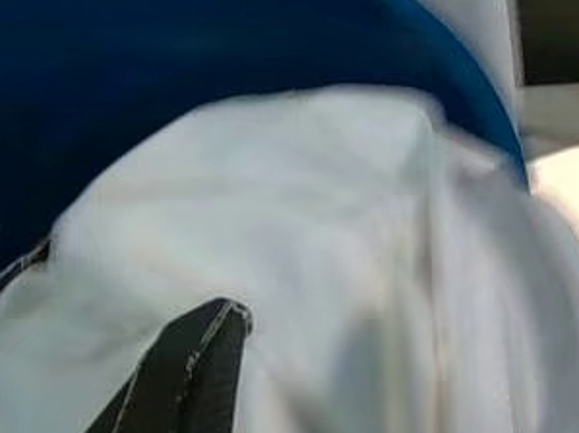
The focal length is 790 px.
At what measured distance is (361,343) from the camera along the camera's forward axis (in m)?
0.19

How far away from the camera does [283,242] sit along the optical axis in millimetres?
209

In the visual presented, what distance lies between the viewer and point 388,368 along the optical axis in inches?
7.03

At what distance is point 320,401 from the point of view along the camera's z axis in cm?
17.9

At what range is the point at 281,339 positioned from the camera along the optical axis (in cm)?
19.2

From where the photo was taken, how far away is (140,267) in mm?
219

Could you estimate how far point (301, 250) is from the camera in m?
0.21

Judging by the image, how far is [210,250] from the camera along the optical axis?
212 mm

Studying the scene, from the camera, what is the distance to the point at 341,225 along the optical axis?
0.21 m
